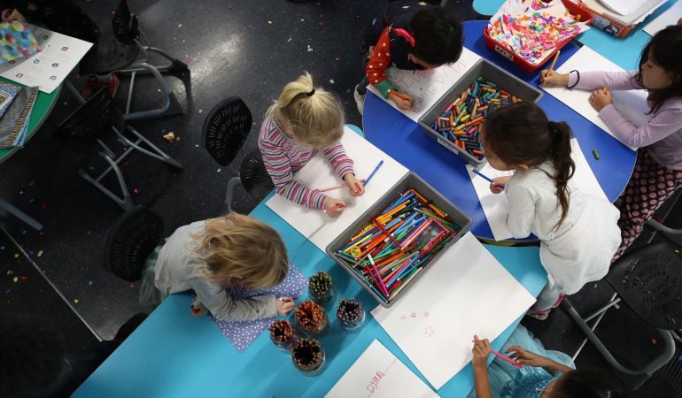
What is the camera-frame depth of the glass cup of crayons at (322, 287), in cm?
142.3
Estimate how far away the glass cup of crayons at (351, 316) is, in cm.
138.1
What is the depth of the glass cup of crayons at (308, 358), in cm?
131.1
